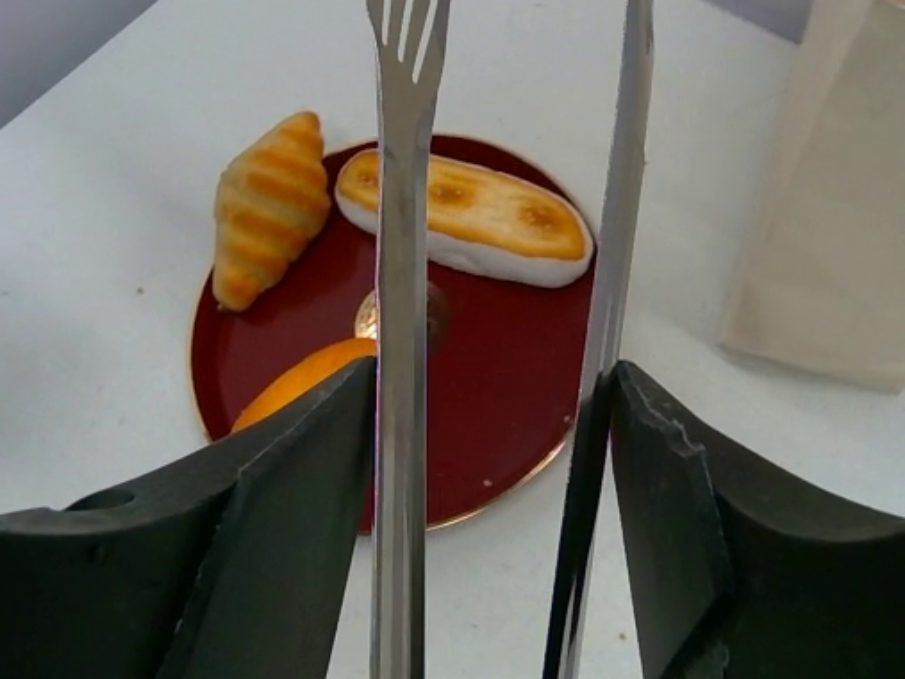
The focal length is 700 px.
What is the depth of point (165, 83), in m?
0.642
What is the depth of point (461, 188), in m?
0.498
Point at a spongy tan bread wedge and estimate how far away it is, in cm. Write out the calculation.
Pixel: (270, 206)
Edges: (271, 286), (275, 127)
Apparent size = √((275 - 271)² + (286 - 127)²) = 159 px
True size ≈ 11.5 cm
Distance = focal length × true size / apparent size = 700 × 11.5 / 159 = 50.6 cm
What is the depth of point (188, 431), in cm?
49.7
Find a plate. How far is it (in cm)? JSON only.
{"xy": [506, 367], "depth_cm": 48.6}
